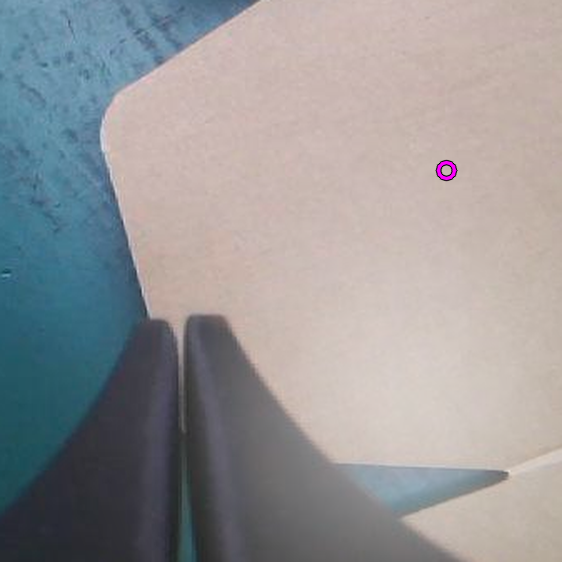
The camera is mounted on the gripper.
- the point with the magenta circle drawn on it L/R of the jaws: right
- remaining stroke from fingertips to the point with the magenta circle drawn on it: 162 millimeters
